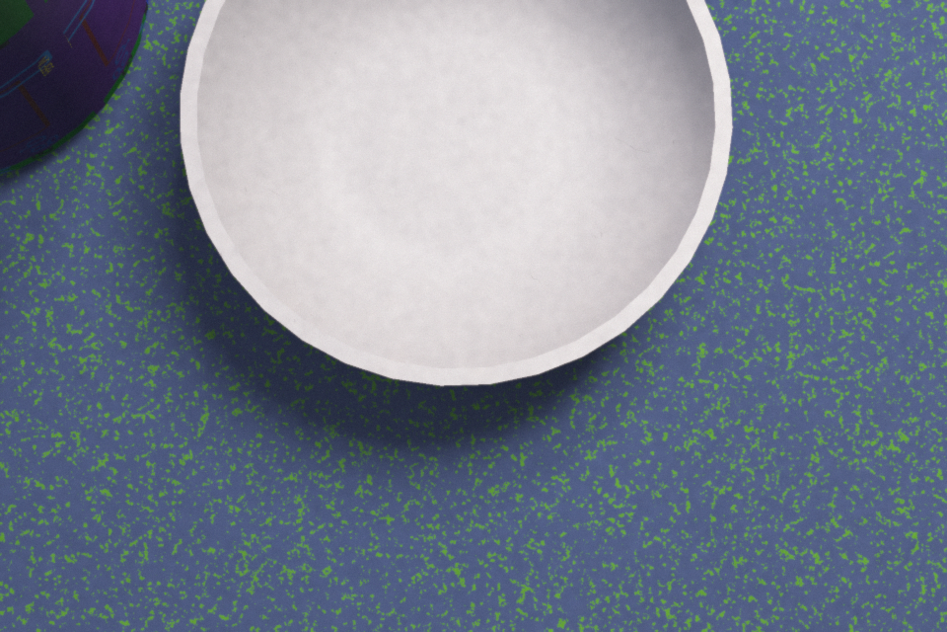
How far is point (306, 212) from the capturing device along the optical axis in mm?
401

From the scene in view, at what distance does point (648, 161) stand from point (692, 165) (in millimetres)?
13

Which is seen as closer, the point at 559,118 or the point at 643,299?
the point at 643,299

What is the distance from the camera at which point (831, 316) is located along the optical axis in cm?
40.8

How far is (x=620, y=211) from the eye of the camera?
400 millimetres

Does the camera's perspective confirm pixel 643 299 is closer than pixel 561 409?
Yes

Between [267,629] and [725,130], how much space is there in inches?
4.92

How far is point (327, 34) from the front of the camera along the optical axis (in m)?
0.407

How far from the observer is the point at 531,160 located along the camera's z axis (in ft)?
1.336

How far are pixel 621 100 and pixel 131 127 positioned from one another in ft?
0.311

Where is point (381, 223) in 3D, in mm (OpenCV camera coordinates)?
(-18, -18, 405)

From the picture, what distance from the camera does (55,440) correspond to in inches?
15.79

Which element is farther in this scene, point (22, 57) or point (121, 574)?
point (121, 574)

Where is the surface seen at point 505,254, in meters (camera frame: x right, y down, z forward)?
(0.006, -0.012, 0.404)

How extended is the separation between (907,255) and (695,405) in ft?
0.166

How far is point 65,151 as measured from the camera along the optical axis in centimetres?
41.0

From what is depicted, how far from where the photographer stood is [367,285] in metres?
0.398
